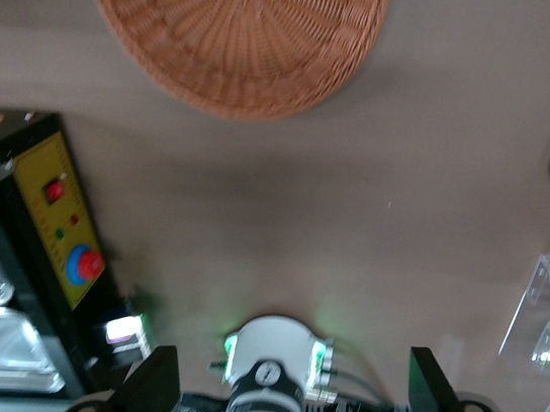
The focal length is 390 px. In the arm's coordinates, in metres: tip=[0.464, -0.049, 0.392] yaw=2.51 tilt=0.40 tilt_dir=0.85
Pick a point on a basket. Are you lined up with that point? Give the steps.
Basket: pixel (246, 49)
Where the gripper would land: (326, 104)
Offset right in the picture ~ -0.092 m
Offset up in the picture ~ 0.067 m
Picture right, in the arm's axes = (cos(yaw), sin(yaw)) = (cos(2.51), sin(2.51)) = (-0.807, 0.590)
Picture up, in the arm's axes = (-sin(yaw), cos(yaw)) = (-0.590, -0.807)
Move = offset right * picture right + offset up * picture up = -0.092 * (-0.807, 0.590) + 0.067 * (-0.590, -0.807) = (0.035, -0.108) m
Goal = tip + move = (0.464, -0.049) + (0.035, -0.108) = (0.499, -0.157) m
Distance to move = sqrt(0.035**2 + (-0.108)**2) = 0.114 m
Lined up (within 0.02 m)? 0.114 >= 0.02, so no
